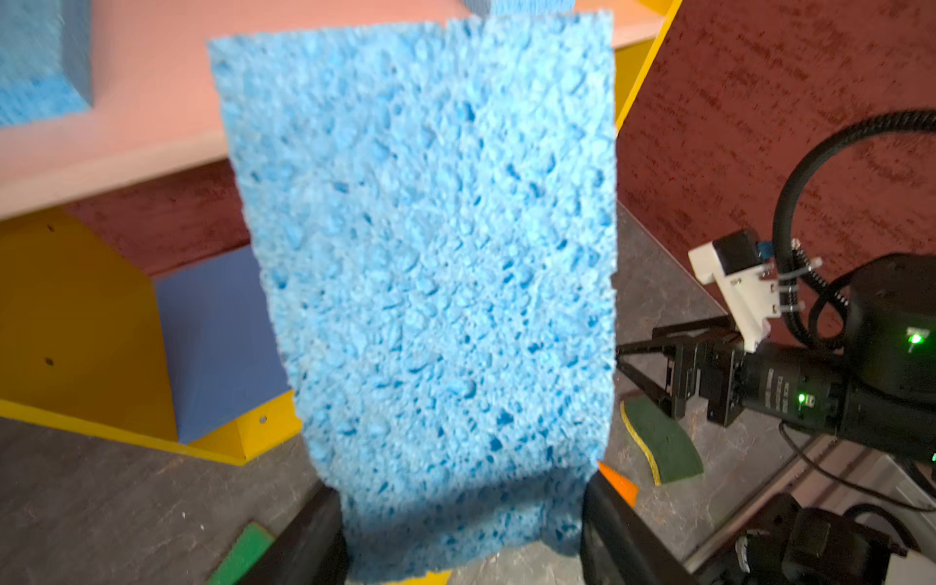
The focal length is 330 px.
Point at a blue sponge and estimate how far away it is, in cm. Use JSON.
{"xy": [420, 143], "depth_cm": 6.1}
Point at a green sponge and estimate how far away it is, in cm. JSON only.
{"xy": [668, 447], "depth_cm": 46.5}
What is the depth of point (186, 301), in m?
0.393
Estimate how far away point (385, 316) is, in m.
0.068
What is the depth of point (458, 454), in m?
0.078
